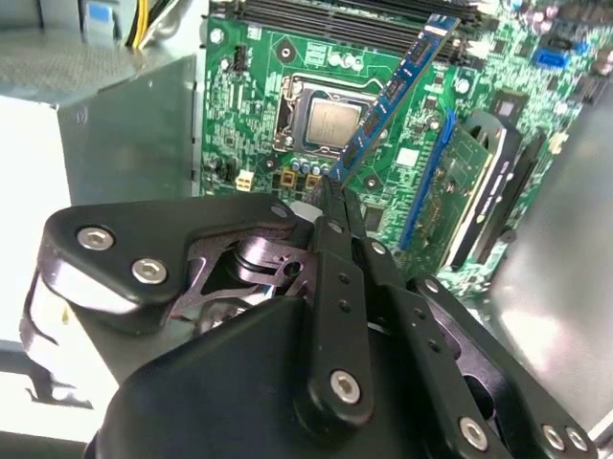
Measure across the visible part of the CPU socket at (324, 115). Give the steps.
Physical size ≈ 5.0 cm
Endpoints: (318, 155), (331, 78)
Size in the image = √((331 − 318)² + (155 − 78)²) = 78 px
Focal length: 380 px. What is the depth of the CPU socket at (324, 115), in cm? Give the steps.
Distance from the camera = focal length × physical size ÷ size in the image = 380 × 5.0 ÷ 78 = 24.4 cm
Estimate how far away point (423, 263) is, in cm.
24.8
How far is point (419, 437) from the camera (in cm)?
7.1
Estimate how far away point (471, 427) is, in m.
0.069
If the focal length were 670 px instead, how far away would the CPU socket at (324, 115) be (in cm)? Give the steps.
Distance from the camera = focal length × physical size ÷ size in the image = 670 × 5.0 ÷ 78 = 42.9 cm
